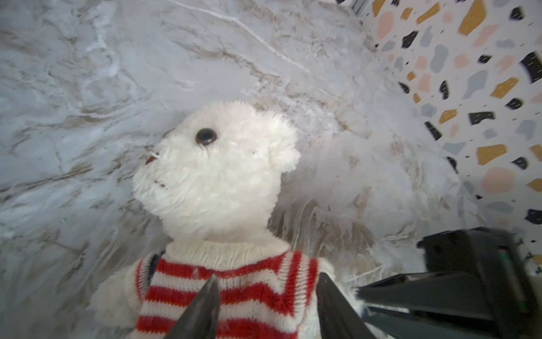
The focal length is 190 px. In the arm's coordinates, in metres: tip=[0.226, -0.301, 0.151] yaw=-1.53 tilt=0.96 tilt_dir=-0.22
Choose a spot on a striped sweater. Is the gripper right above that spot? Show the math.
Striped sweater: at (268, 277)
Spot straight below the gripper: (248, 286)
Gap right in the picture ≈ 0.011 m
Gap up in the picture ≈ 0.005 m
Picture right, in the arm's axes = (cos(yaw), sin(yaw)) = (cos(-1.53), sin(-1.53)) = (0.041, -0.999)
Picture up, in the arm's axes = (-sin(yaw), cos(yaw)) = (0.999, 0.041)
Move = gap right · picture right + gap up · picture up = 0.011 · (0.041, -0.999) + 0.005 · (0.999, 0.041) = (0.005, -0.011) m
New position = tip + move = (0.226, -0.301) + (0.005, -0.011) = (0.231, -0.312) m
Length of the move = √(0.005² + (-0.011)²) = 0.012 m
Lined up (within 0.02 m)? 0.012 < 0.02, so yes
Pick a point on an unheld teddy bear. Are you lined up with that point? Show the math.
Unheld teddy bear: at (207, 180)
Spot straight below the gripper: (248, 286)
Gap right in the picture ≈ -0.034 m
Gap up in the picture ≈ 0.061 m
Picture right, in the arm's axes = (cos(yaw), sin(yaw)) = (cos(-1.53), sin(-1.53)) = (0.041, -0.999)
Picture up, in the arm's axes = (-sin(yaw), cos(yaw)) = (0.999, 0.041)
Move = gap right · picture right + gap up · picture up = -0.034 · (0.041, -0.999) + 0.061 · (0.999, 0.041) = (0.060, 0.036) m
New position = tip + move = (0.226, -0.301) + (0.060, 0.036) = (0.286, -0.265) m
Length of the move = √(0.060² + 0.036²) = 0.070 m
Lined up (within 0.02 m)? 0.070 ≥ 0.02, so no
